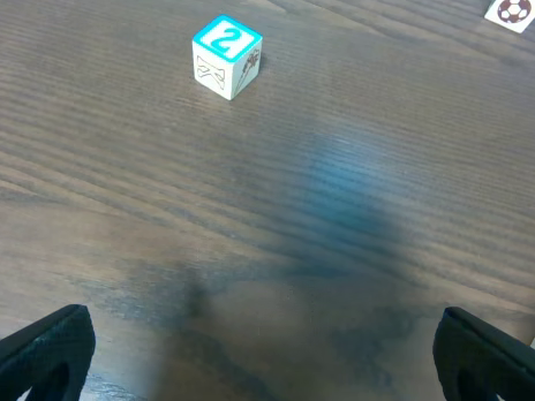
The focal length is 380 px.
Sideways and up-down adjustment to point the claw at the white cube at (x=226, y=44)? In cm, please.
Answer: I'd say 1.9 cm left and 5.6 cm up.
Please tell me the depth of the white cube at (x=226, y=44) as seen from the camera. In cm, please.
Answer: 20.6 cm or so.
